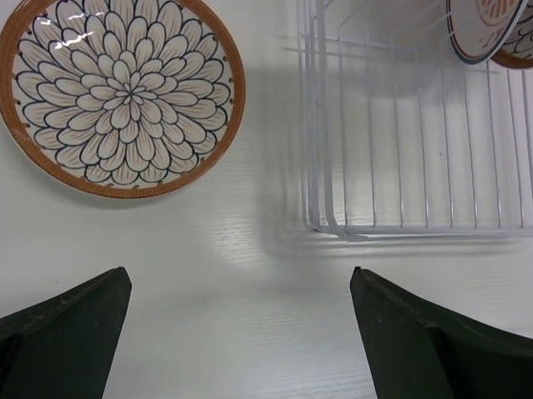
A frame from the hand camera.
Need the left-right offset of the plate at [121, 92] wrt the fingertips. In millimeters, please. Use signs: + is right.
-113

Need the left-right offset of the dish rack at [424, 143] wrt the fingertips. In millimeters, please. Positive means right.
197

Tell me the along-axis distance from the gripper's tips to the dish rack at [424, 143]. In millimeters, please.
255

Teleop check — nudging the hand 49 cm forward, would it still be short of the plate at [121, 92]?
No

